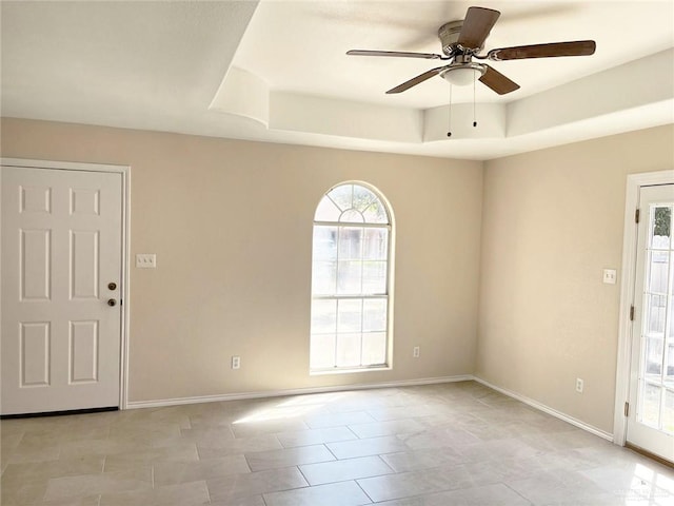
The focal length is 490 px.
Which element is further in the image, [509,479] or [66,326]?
[66,326]

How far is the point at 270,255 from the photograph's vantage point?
4.53m

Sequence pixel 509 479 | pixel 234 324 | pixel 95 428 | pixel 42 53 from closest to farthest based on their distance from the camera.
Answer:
pixel 42 53, pixel 509 479, pixel 95 428, pixel 234 324

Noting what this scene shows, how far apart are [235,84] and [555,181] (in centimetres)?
286

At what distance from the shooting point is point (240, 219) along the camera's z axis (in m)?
4.43

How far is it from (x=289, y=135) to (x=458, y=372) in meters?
3.07

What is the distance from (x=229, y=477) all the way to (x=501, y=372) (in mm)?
3036

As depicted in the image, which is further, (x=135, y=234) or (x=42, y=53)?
(x=135, y=234)

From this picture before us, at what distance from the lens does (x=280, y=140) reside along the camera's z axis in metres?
4.39

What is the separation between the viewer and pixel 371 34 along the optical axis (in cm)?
278

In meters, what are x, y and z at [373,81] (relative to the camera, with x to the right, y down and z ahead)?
(0.27, -1.27, 3.63)

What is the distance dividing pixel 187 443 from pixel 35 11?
279cm

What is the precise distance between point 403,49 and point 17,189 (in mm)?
3092

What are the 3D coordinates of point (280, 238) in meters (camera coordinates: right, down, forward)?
(-0.52, -0.13, 4.56)

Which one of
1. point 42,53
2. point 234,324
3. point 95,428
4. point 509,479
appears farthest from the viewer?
point 234,324

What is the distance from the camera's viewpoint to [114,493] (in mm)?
2809

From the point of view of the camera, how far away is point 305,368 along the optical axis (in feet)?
15.4

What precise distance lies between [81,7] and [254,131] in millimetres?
2075

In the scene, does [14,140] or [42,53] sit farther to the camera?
[14,140]

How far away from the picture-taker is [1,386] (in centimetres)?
384

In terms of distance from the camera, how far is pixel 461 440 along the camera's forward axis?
3.69m

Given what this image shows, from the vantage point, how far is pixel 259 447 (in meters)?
3.47

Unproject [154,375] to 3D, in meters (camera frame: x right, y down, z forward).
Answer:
(-1.57, 1.06, 4.23)
